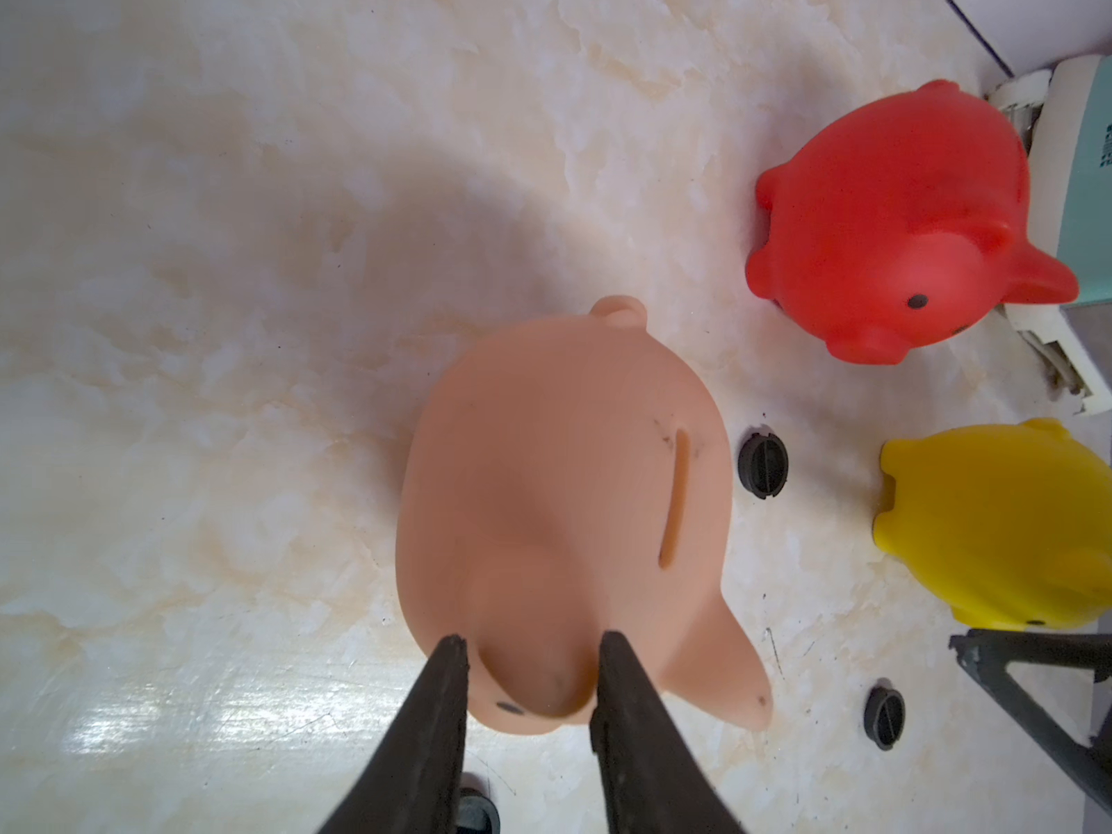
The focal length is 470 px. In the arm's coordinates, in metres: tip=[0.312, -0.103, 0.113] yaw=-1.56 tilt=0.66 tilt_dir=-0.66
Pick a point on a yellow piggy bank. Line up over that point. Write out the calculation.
Yellow piggy bank: pixel (1003, 519)
Going straight down, the gripper lands at: (527, 664)
Gap right in the image ≈ 0.309 m
Gap up in the image ≈ -0.007 m (measured parallel to the ground, though from here the point appears above the landing spot)
Image right, in the arm's axes = (cos(yaw), sin(yaw)) = (cos(-1.56), sin(-1.56)) = (0.011, -1.000)
Image up, in the arm's axes = (-sin(yaw), cos(yaw)) = (1.000, 0.011)
Move = gap right × image right + gap up × image up = 0.309 × (0.011, -1.000) + (-0.007) × (1.000, 0.011) = (-0.004, -0.309) m
New position = tip + move = (0.312, -0.103) + (-0.004, -0.309) = (0.308, -0.412) m
Distance to move = √((-0.004)² + (-0.309)²) = 0.309 m
Lined up before moving (within 0.02 m)? 0.309 ≥ 0.02, so no
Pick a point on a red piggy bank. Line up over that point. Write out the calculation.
Red piggy bank: pixel (892, 216)
Going straight down, the gripper lands at: (527, 664)
Gap right in the image ≈ 0.182 m
Gap up in the image ≈ 0.126 m
Image right, in the arm's axes = (cos(yaw), sin(yaw)) = (cos(-1.56), sin(-1.56)) = (0.011, -1.000)
Image up, in the arm's axes = (-sin(yaw), cos(yaw)) = (1.000, 0.011)
Move = gap right × image right + gap up × image up = 0.182 × (0.011, -1.000) + 0.126 × (1.000, 0.011) = (0.128, -0.181) m
New position = tip + move = (0.312, -0.103) + (0.128, -0.181) = (0.440, -0.284) m
Distance to move = √(0.128² + (-0.181)²) = 0.222 m
Lined up before moving (within 0.02 m)? 0.222 ≥ 0.02, so no
